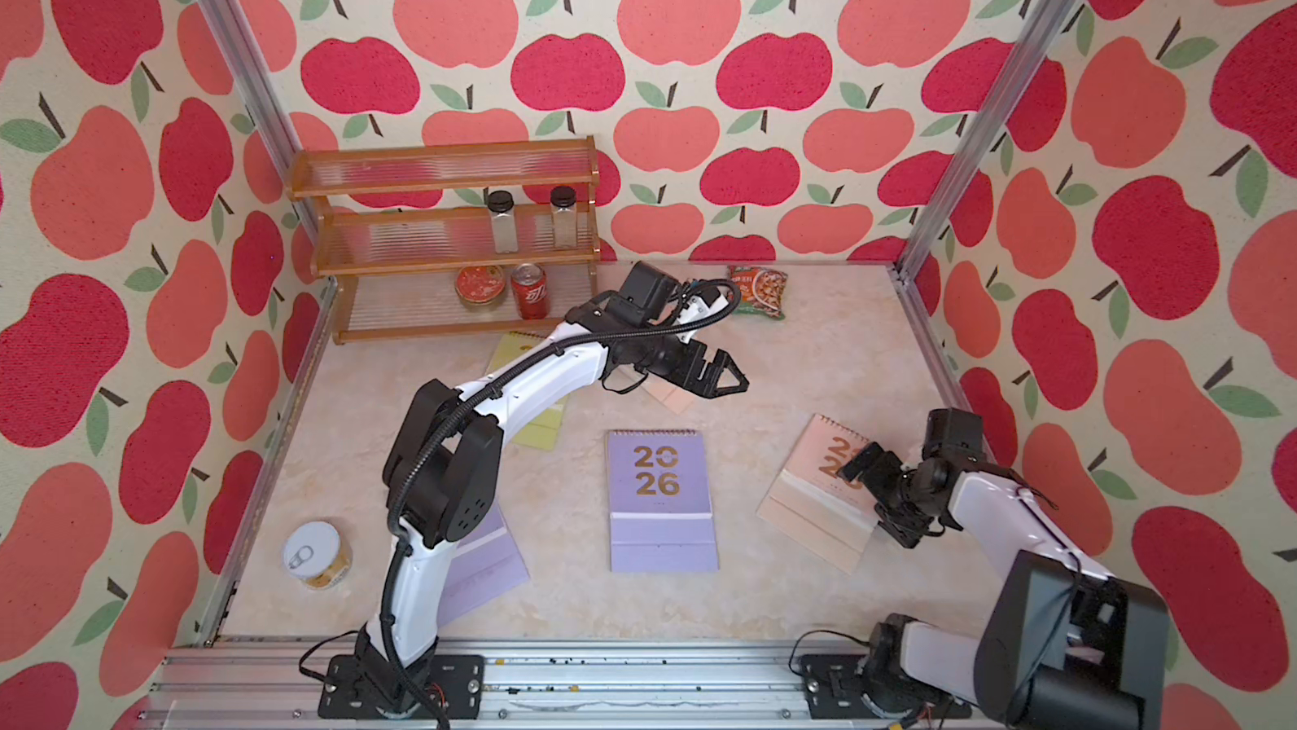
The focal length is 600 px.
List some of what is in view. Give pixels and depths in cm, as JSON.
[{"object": "flat red tin can", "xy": [479, 287], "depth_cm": 112.8}]
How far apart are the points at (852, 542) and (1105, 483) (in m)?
0.326
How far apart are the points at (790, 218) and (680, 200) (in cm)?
22.0
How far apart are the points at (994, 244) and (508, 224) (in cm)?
81.6
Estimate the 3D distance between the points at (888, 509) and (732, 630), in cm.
26.4
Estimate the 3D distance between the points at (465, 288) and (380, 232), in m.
0.210
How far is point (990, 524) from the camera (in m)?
0.559
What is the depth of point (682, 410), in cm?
101.0
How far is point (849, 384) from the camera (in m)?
1.054
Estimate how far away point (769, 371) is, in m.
1.073
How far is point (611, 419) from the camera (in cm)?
99.7
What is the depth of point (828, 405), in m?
1.027
